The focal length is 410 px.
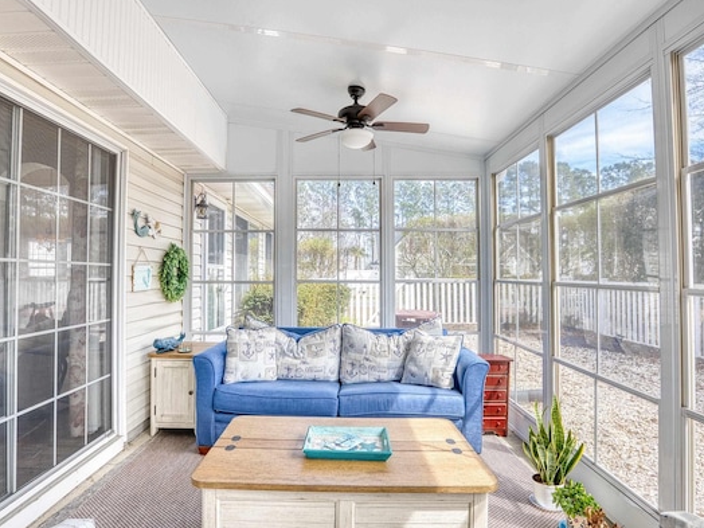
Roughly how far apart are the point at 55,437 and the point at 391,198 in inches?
146

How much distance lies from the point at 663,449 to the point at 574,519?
1.95 ft

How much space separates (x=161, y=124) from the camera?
123 inches

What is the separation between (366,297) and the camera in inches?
186

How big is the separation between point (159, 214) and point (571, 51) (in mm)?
3646

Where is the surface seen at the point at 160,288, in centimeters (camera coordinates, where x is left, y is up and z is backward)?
(191, -24, -405)

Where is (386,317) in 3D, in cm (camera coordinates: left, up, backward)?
(-38, -61, -469)

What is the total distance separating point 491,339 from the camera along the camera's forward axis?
4.67 meters

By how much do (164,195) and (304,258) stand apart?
161 centimetres

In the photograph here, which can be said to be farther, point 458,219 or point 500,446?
point 458,219

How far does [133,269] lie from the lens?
3.52 m

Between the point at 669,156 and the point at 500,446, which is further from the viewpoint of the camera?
the point at 500,446

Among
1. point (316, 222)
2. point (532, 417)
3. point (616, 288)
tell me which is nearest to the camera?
point (616, 288)

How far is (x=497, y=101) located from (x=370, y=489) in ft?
9.88

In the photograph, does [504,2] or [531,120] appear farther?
[531,120]

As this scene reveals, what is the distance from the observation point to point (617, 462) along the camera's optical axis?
2568 mm

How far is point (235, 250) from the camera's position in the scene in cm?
472

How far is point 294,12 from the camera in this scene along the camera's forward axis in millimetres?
2547

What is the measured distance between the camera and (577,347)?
3.00 meters

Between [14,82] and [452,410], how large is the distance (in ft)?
11.6

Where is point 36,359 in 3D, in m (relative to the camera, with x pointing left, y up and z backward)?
(1.95, -0.59, -2.48)

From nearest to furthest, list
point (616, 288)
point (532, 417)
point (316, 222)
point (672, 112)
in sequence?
point (672, 112) → point (616, 288) → point (532, 417) → point (316, 222)

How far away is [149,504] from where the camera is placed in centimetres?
254
